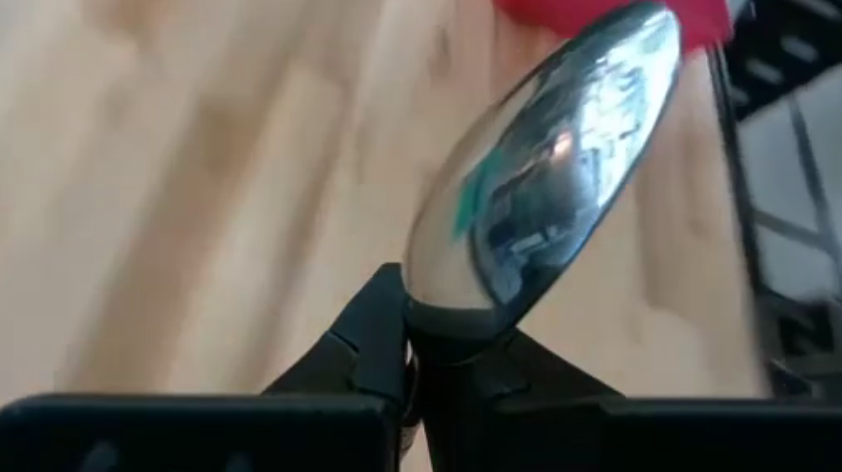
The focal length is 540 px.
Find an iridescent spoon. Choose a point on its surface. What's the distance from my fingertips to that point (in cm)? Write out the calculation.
Where the fingertips would meet: pixel (413, 290), depth: about 11.0 cm
Iridescent spoon: pixel (543, 160), depth: about 6.9 cm
Ahead = object depth - fingertip depth = 6.9 - 11.0 = -4.1 cm
Right of the fingertips: about 1.3 cm
Down from the fingertips: about -2.4 cm
Distance = sqrt(ahead^2 + right^2 + down^2) = sqrt((-4.1)^2 + 1.3^2 + (-2.4)^2) = 4.9 cm
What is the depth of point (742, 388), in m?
0.34
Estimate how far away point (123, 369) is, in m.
0.24
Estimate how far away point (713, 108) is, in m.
0.47
